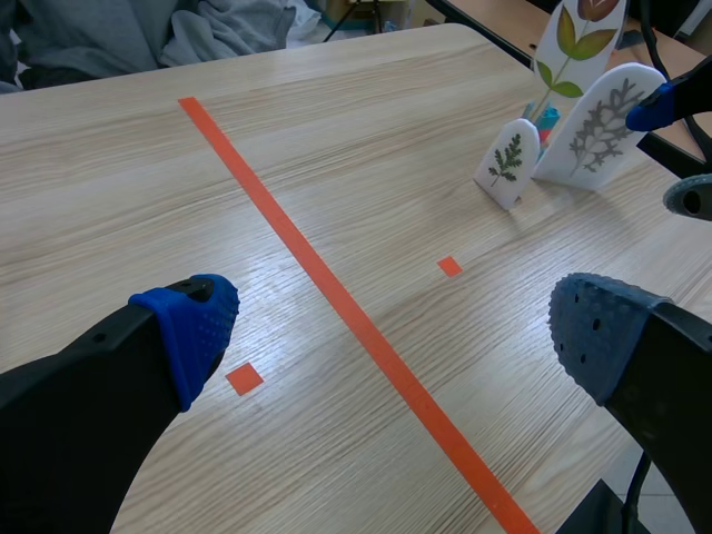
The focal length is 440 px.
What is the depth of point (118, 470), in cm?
7.8
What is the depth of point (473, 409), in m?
0.339
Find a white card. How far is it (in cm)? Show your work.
Location: (503, 175)
Edges: (489, 147), (531, 174)
Apparent size = √((531 - 489)² + (174 - 147)²) = 50 px
True size ≈ 5.4 cm
Distance = focal length × true size / apparent size = 440 × 5.4 / 50 = 47.5 cm
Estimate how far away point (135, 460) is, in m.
0.082
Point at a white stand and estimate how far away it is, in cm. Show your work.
Location: (594, 139)
Edges: (566, 184), (645, 67)
Apparent size = √((645 - 566)² + (184 - 67)²) = 141 px
True size ≈ 15.5 cm
Distance = focal length × true size / apparent size = 440 × 15.5 / 141 = 48.4 cm
